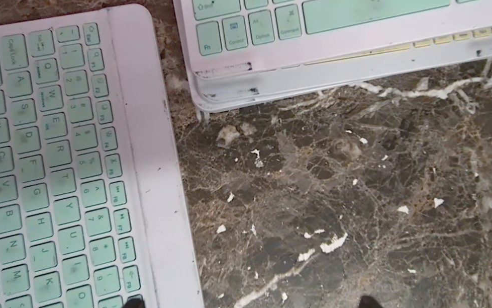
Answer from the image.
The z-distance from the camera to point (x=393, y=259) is 24.6 centimeters.
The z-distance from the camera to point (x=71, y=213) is 21.5 centimeters.
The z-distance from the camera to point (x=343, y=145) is 24.6 centimeters.
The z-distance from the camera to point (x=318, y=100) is 24.6 centimeters.
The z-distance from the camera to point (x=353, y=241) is 24.3 centimeters.
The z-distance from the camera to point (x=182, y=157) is 23.1 centimeters.
